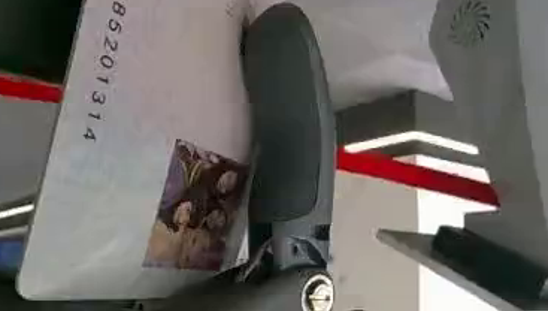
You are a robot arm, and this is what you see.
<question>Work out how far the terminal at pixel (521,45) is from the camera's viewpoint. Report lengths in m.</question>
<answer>1.16</answer>
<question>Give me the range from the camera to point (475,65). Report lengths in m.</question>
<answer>1.22</answer>
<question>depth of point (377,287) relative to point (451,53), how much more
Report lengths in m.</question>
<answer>2.08</answer>
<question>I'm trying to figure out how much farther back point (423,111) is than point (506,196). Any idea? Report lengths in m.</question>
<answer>2.27</answer>
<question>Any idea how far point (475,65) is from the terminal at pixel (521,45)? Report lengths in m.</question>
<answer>0.09</answer>
